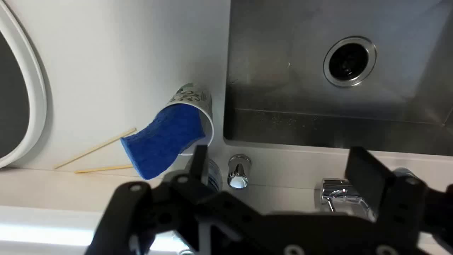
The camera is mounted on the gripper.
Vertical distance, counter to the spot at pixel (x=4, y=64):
25 millimeters.
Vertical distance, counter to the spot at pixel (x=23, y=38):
16 millimeters.
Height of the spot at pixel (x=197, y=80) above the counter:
0 millimeters.
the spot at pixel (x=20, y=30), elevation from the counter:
15 millimeters.
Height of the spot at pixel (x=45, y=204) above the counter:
88 millimeters.
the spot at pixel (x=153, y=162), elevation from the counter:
151 millimeters.
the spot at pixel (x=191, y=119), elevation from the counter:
100 millimeters.
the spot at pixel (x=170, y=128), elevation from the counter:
127 millimeters.
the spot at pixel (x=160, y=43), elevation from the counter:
0 millimeters.
